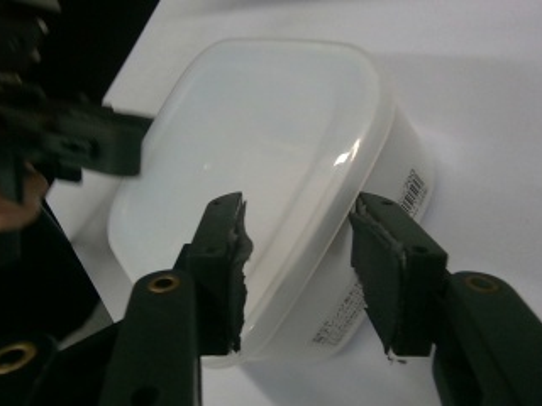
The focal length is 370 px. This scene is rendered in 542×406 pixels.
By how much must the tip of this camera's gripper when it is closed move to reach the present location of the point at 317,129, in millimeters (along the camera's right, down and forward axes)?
(6, -29, 0)

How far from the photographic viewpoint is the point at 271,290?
4.00 inches

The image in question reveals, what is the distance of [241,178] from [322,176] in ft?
0.111

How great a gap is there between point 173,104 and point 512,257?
156mm

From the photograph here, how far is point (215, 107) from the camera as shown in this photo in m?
0.153

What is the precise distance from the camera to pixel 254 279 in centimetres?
10.6

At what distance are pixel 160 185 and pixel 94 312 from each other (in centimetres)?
137.2

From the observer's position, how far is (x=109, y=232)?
0.176 metres

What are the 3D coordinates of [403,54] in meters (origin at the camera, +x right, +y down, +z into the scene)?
(0.067, -0.075, 0.186)

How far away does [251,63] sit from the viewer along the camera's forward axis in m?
0.148

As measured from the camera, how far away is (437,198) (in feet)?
0.489

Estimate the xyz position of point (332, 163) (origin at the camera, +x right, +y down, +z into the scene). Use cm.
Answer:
(1.7, -1.1, 10.5)

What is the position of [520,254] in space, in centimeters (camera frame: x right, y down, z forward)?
(8.5, 1.8, 12.4)

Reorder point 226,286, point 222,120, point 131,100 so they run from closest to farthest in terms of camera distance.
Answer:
1. point 226,286
2. point 222,120
3. point 131,100

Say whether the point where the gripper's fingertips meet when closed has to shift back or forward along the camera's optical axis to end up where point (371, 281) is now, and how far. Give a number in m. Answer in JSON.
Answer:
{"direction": "back", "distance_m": 0.032}

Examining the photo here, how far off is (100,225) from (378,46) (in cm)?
27.7

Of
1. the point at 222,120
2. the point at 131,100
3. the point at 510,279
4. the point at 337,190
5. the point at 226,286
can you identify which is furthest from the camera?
the point at 131,100

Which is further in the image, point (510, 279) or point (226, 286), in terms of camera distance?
point (510, 279)

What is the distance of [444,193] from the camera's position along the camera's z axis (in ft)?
0.487

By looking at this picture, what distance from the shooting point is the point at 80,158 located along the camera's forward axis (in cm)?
16.9

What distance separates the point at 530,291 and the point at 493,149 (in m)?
0.055

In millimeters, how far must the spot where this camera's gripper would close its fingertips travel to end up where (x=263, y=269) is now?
18

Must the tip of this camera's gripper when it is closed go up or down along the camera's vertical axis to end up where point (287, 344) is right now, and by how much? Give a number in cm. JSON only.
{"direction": "down", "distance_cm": 4.0}

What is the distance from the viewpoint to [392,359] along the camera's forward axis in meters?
0.136

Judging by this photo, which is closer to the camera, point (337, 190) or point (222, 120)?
point (337, 190)

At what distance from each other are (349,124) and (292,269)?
4.5 cm

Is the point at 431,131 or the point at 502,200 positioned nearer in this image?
the point at 502,200
